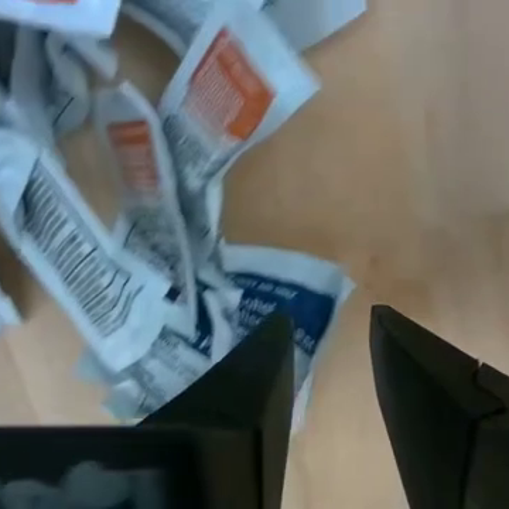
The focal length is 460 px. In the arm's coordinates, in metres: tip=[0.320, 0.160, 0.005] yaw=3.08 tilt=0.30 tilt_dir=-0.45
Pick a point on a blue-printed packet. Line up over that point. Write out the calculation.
Blue-printed packet: pixel (272, 300)
Going straight down, the gripper lands at: (351, 311)
Error right in the image ≈ -0.019 m
Error up in the image ≈ 0.003 m
Image right, in the arm's axes = (cos(yaw), sin(yaw)) = (cos(3.08), sin(3.08)) = (-0.998, 0.062)
Image up, in the arm's axes = (-sin(yaw), cos(yaw)) = (-0.062, -0.998)
Move = error right × image right + error up × image up = -0.019 × (-0.998, 0.062) + 0.003 × (-0.062, -0.998) = (0.019, -0.004) m
Goal = tip + move = (0.320, 0.160) + (0.019, -0.004) = (0.339, 0.156) m
Distance to move = √(0.019² + (-0.004)²) = 0.019 m
Lined up before the move (within 0.02 m)? 0.019 < 0.02, so yes
